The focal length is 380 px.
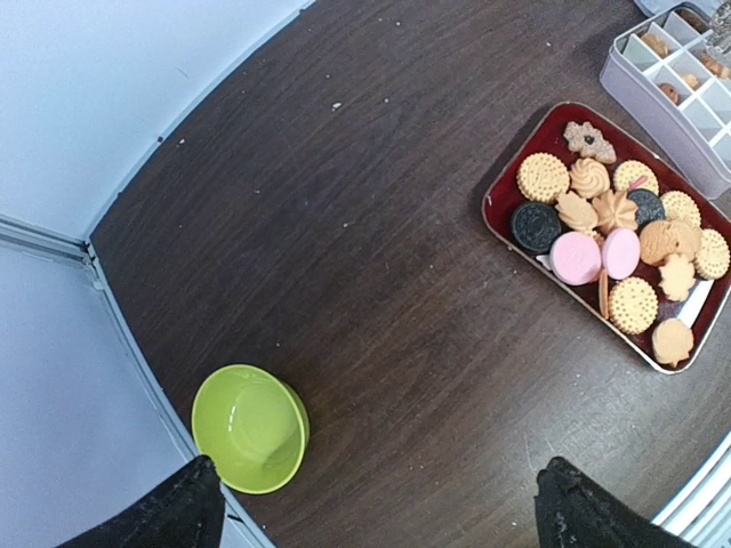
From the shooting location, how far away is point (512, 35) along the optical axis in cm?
35.6

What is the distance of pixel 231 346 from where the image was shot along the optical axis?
367mm

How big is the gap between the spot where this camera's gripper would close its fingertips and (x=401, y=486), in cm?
25.0

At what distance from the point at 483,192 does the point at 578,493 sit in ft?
0.989

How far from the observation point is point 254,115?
41.2 centimetres

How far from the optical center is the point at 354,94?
38.5 centimetres

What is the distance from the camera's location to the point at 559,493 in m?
0.079

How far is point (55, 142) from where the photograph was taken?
0.341 meters

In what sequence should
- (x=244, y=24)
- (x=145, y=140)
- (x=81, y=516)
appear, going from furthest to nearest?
(x=145, y=140), (x=244, y=24), (x=81, y=516)

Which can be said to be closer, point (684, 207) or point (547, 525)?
point (547, 525)

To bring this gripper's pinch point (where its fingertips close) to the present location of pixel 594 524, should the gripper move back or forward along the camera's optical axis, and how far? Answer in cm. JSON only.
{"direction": "back", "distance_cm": 3.2}

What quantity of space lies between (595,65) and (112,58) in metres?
0.554

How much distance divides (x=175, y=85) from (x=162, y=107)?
36 millimetres

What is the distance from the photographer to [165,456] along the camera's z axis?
368 millimetres

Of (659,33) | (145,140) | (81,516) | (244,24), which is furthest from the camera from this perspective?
(145,140)

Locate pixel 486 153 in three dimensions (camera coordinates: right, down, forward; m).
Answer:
(0.105, -0.126, 0.341)

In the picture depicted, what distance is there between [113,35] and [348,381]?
0.464 m

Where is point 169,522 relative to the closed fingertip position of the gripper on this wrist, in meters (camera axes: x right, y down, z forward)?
(-0.046, -0.001, -0.028)

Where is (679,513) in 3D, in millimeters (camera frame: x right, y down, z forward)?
(287, 215, 241)

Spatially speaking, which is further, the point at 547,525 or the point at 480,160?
the point at 480,160

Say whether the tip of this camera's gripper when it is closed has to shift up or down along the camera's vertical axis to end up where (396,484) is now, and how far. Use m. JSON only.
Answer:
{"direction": "down", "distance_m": 0.123}

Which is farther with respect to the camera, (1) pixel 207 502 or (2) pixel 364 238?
(2) pixel 364 238

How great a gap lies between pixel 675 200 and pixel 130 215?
62.7 cm

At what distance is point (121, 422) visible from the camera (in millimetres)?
354

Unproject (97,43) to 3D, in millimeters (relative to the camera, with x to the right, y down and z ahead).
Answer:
(-316, -275, 298)

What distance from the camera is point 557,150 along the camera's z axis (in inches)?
12.68

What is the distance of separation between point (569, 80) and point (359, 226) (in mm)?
276
